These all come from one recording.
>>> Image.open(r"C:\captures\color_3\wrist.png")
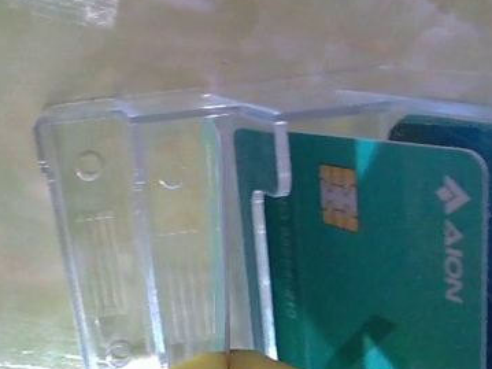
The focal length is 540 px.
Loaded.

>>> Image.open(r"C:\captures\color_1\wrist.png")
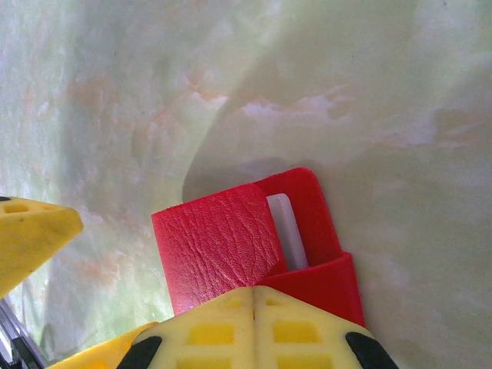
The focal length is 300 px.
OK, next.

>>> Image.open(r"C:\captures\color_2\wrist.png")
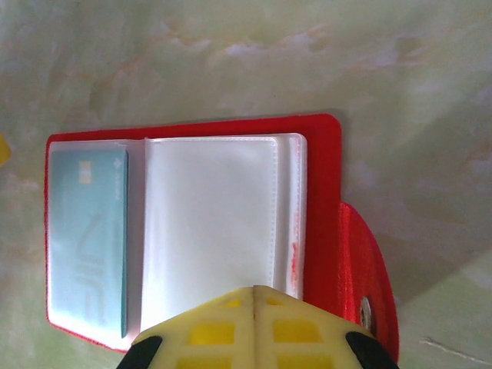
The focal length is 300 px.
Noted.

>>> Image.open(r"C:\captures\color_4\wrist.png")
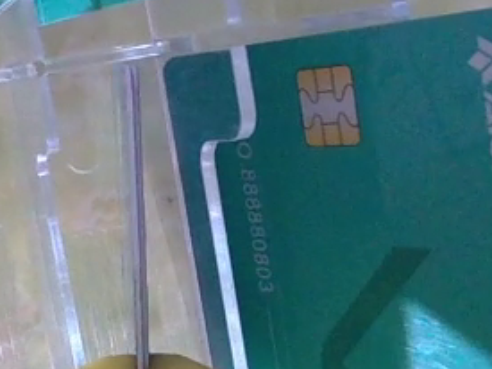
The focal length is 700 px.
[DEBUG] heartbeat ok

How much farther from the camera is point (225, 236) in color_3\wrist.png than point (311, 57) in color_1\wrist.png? 6.3 centimeters.
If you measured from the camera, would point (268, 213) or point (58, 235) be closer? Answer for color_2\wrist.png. Point (268, 213).
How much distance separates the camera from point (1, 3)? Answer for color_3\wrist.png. About 14.2 centimeters.
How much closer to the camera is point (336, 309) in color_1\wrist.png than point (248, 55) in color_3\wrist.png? 6.7 centimeters.
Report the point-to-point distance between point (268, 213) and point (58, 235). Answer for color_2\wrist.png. About 11.3 centimeters.
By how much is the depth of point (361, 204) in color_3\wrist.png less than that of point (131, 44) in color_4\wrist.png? 7.6 centimeters.
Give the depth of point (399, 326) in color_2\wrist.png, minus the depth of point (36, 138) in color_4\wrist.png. -8.0 centimeters.
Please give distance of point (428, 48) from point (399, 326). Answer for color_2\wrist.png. About 8.8 centimeters.
